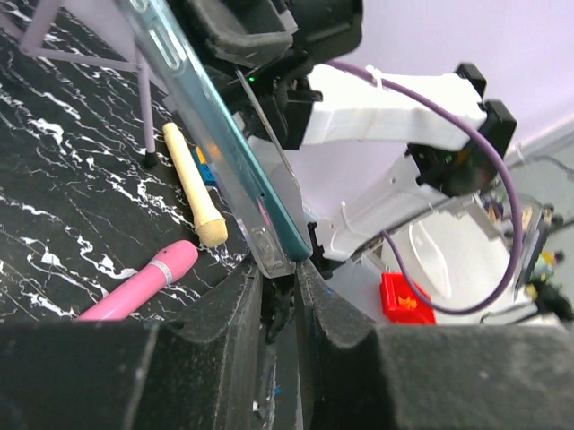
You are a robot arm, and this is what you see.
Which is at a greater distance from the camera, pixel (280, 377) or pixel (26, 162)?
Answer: pixel (280, 377)
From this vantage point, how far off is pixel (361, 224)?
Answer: about 502 mm
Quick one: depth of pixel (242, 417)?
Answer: about 77 mm
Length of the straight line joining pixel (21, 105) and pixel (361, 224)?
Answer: about 480 mm
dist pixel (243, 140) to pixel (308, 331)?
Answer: about 59 mm
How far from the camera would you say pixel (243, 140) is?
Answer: about 103 mm
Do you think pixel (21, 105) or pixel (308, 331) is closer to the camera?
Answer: pixel (308, 331)
